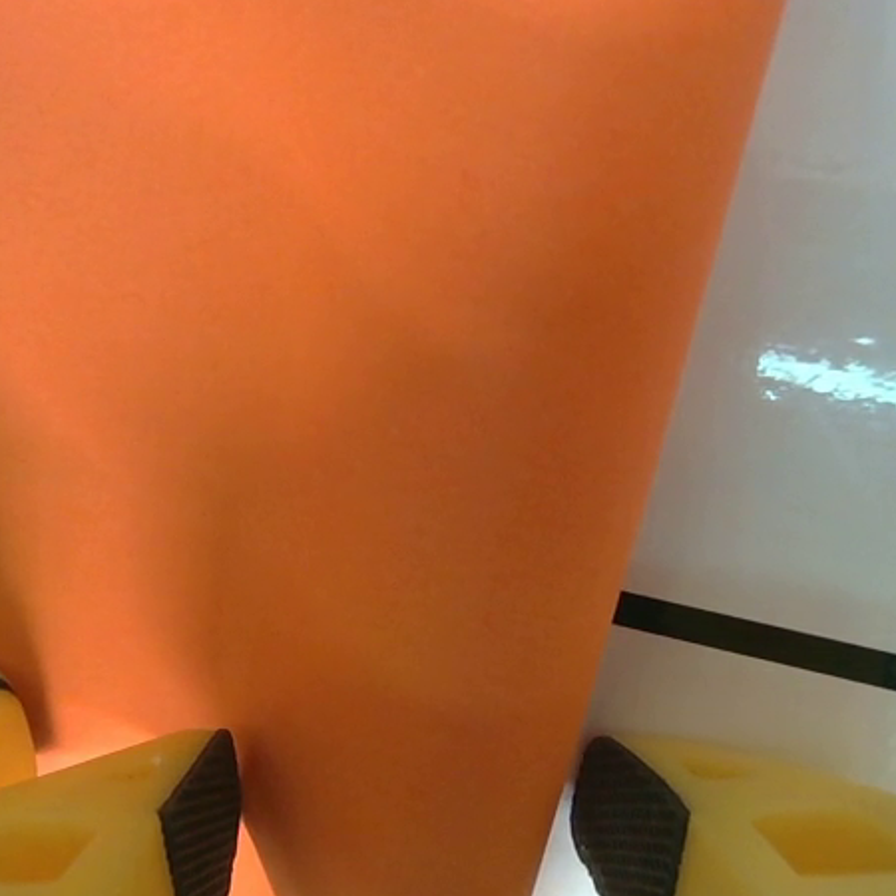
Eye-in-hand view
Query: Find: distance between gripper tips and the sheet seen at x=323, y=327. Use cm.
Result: 5.2
